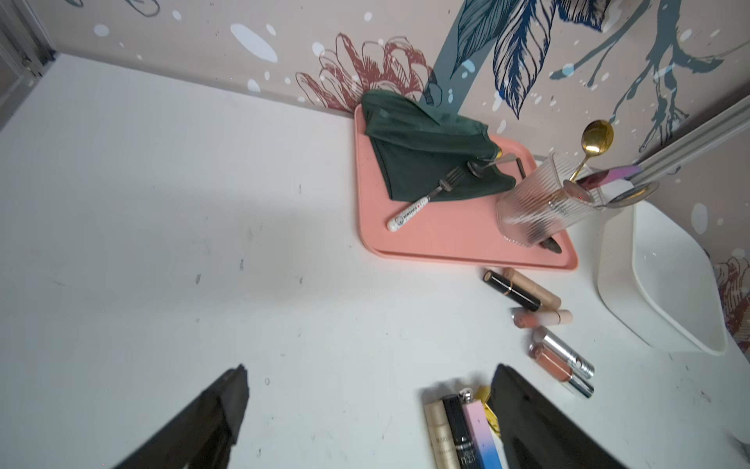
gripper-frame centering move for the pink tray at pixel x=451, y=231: right: 12.1 cm, down: 9.1 cm
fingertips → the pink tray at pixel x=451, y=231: 32.1 cm
